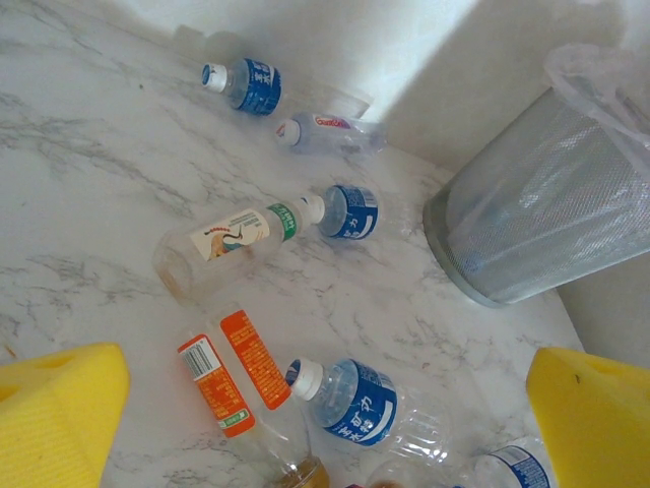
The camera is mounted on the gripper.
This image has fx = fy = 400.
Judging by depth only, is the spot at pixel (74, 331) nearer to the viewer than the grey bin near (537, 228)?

yep

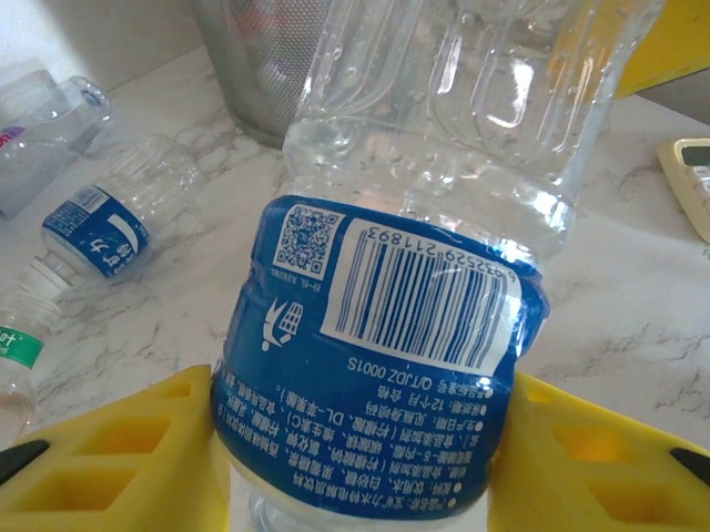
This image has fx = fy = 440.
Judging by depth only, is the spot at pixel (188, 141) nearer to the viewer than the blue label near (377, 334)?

nope

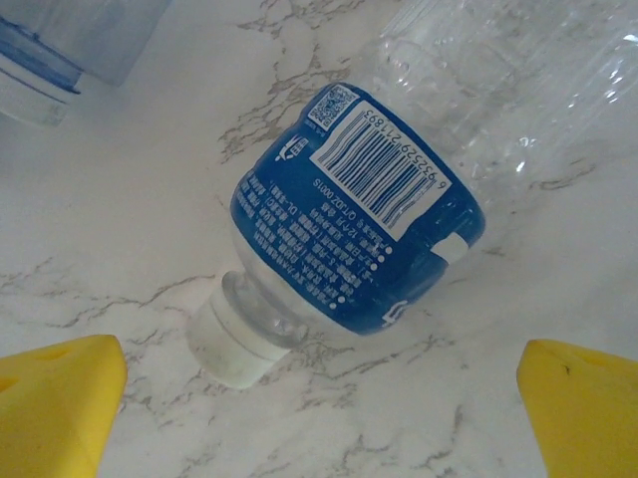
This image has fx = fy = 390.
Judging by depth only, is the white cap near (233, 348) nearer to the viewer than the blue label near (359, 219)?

nope

